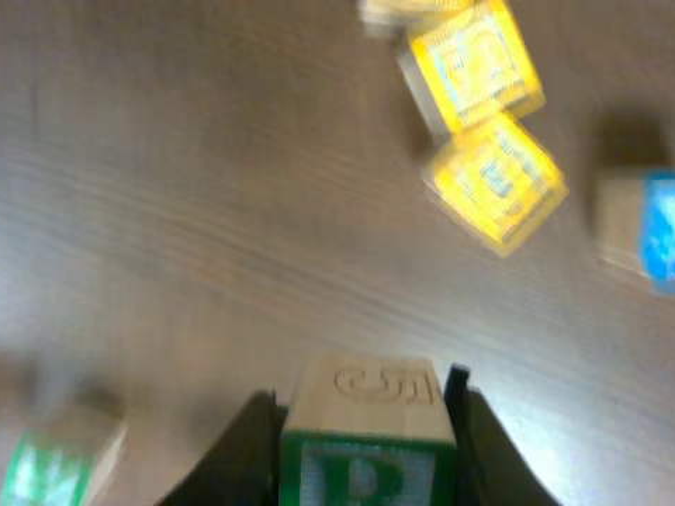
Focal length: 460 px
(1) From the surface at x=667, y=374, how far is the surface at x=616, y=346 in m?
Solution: 0.024 metres
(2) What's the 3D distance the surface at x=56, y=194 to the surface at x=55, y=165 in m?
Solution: 0.010 metres
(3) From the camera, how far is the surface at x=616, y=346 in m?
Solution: 0.169 metres
